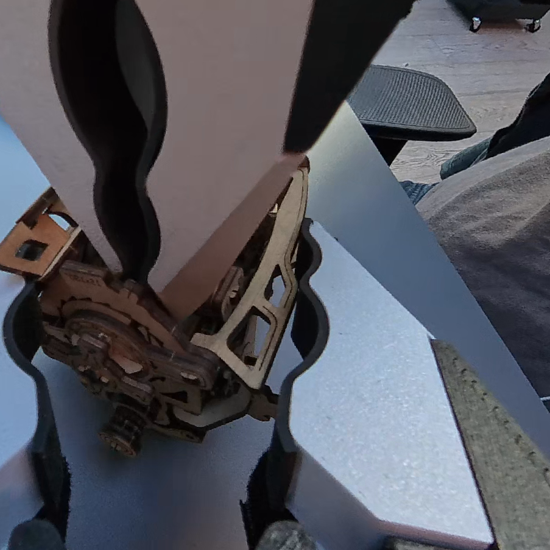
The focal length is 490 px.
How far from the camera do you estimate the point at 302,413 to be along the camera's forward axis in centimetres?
7.9

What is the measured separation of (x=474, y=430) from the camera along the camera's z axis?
8.1 centimetres

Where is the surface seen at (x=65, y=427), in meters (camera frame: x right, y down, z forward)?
(-0.067, 0.049, 0.145)

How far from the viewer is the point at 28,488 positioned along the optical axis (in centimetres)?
6.6

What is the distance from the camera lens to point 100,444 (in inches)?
5.81

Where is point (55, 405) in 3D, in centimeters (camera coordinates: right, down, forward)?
(-7.1, 4.3, 14.7)

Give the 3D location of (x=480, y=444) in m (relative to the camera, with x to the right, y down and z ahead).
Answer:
(0.028, 0.025, 0.079)

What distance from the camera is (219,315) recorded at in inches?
4.67

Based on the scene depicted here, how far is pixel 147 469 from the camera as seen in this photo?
15.0 cm

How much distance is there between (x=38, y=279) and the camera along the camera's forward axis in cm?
9.9

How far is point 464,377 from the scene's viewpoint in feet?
0.297

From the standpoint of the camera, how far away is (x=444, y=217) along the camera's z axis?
350 millimetres
